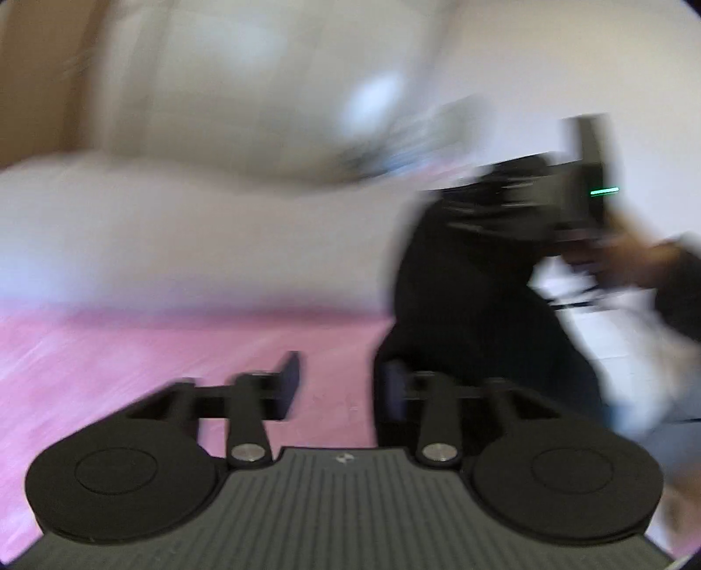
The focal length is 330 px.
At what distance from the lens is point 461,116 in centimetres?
178.4

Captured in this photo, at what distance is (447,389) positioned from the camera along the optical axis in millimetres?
95

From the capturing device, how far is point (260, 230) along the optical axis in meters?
0.822

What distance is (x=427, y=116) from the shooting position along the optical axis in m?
2.043

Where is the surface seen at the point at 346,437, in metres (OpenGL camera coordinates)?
(0.017, -0.258, -0.551)

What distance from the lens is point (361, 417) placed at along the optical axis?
60.2 cm

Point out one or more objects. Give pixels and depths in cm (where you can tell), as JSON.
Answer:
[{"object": "rolled white duvet", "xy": [174, 228], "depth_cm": 70.6}, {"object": "black garment", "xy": [473, 306]}, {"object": "pink bed", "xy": [131, 351], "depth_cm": 53.1}]

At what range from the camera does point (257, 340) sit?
668 millimetres

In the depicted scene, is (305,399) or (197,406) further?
(305,399)

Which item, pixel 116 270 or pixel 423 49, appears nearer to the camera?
pixel 116 270

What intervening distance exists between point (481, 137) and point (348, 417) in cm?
177.7

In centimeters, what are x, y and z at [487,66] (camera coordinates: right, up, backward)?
(92.4, 138.6, -154.5)

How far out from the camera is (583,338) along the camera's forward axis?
37.79 inches

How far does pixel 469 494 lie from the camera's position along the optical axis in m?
0.051

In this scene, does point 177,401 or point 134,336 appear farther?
point 134,336

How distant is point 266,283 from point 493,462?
699 mm

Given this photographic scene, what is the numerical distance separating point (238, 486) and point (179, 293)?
2.063ft

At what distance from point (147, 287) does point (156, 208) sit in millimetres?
288
